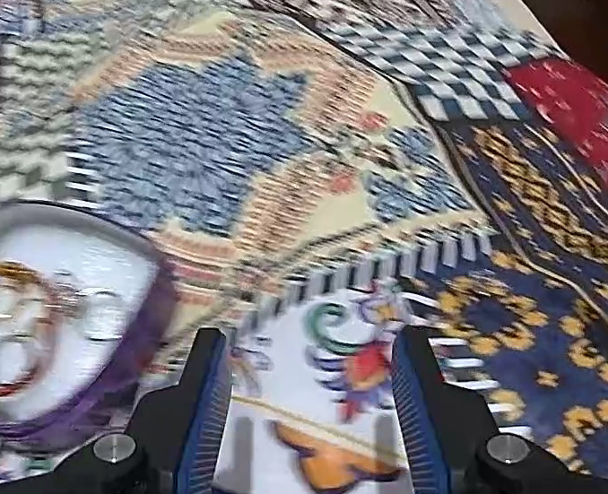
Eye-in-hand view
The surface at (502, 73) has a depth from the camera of 33.5 centimetres.
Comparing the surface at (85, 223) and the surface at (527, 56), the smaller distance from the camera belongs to the surface at (85, 223).
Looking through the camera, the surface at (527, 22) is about 52.3 centimetres away.
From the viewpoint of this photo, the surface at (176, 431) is 8.7 centimetres away.
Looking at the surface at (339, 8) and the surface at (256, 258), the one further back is the surface at (339, 8).
